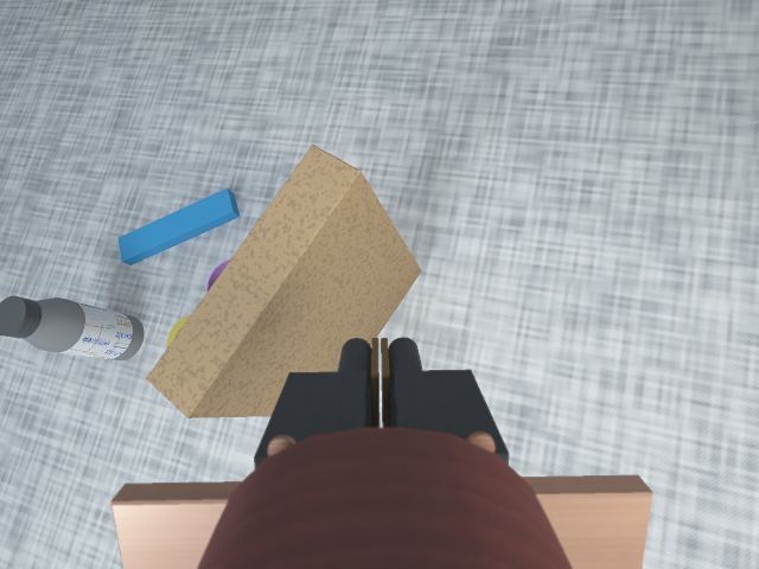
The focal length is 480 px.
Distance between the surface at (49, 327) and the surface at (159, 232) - 134 mm
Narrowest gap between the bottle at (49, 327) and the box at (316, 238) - 165 mm
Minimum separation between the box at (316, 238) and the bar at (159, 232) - 149 mm
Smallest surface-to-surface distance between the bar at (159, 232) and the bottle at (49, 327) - 51 mm
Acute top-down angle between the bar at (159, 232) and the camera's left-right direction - 19 deg
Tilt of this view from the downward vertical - 21 deg
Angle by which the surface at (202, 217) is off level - 1 deg
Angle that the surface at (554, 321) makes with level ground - 0 deg
